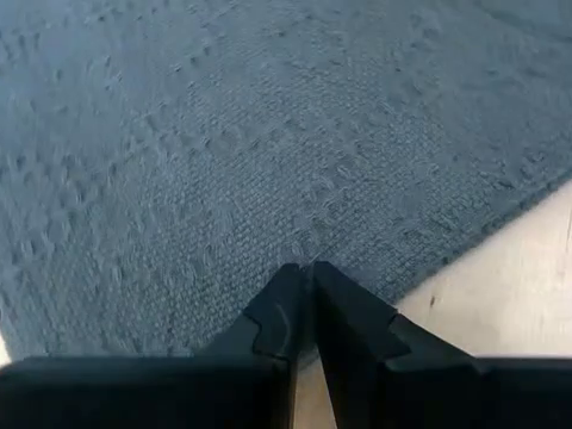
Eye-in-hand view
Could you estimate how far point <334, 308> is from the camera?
Maybe 3.2 inches.
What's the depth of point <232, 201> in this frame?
Estimated at 4.8 inches.
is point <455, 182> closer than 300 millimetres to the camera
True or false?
True.
